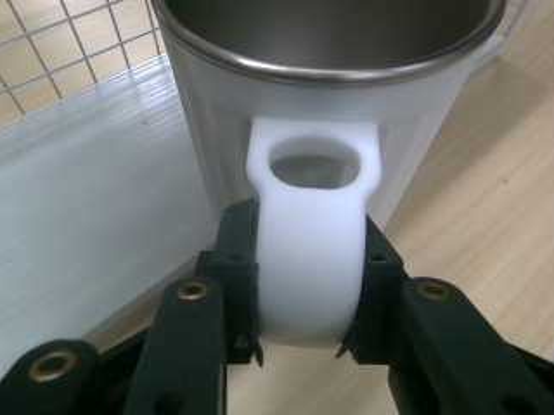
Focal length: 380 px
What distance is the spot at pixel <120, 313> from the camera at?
16.4 centimeters.
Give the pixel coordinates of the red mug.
I can't tell, because I don't see any red mug.
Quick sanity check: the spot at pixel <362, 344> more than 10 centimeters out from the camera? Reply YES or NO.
NO.
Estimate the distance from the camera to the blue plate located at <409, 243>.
I can't tell, because I don't see any blue plate.
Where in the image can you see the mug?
<321, 95>
